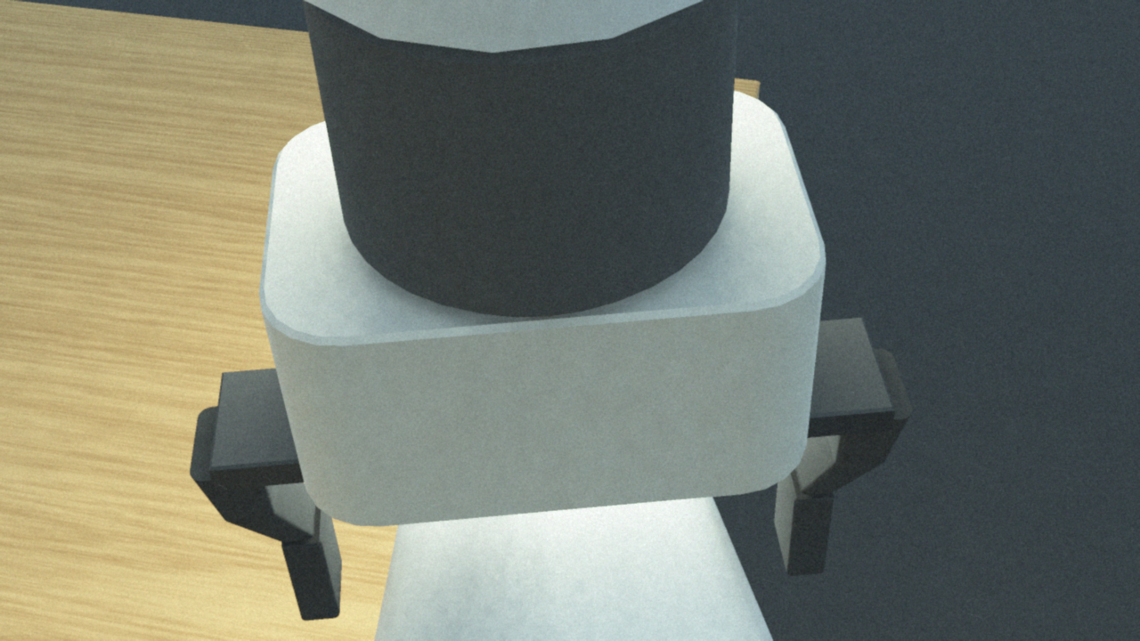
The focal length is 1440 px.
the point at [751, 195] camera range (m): 0.223
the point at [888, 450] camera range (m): 0.259
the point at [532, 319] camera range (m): 0.204
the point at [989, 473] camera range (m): 1.991
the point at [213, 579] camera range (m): 0.750
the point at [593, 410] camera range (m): 0.216
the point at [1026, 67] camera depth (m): 2.909
